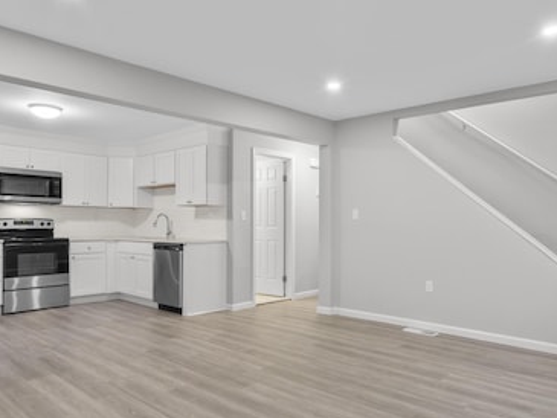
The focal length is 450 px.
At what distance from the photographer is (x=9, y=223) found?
20.3ft

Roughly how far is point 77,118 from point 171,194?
6.53ft

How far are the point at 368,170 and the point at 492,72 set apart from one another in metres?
1.86

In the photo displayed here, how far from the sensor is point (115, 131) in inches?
248

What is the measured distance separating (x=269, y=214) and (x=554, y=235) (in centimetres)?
381

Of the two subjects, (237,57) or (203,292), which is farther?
(203,292)

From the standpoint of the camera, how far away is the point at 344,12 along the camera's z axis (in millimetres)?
2745

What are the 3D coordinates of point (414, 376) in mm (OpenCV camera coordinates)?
(1019, 1256, 3278)

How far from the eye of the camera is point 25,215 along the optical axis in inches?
255

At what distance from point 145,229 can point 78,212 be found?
1.04m

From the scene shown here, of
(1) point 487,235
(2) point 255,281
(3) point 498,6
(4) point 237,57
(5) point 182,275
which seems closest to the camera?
(3) point 498,6

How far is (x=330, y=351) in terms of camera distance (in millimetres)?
3943

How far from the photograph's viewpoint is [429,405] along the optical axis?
2747 mm

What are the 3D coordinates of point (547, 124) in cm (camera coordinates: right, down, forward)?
(297, -93, 491)

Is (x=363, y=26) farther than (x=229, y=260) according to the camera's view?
No

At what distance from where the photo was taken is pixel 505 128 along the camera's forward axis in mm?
5199

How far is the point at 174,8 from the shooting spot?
270cm

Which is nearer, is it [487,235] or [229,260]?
[487,235]

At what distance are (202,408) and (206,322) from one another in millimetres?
2386

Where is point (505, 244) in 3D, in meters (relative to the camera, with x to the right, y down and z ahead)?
(2.17, 0.35, 4.19)

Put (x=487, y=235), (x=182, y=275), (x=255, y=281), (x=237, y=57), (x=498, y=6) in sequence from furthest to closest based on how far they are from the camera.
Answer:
(x=255, y=281) > (x=182, y=275) > (x=487, y=235) > (x=237, y=57) > (x=498, y=6)

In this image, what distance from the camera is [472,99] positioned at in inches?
174

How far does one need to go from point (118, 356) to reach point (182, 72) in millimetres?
2485
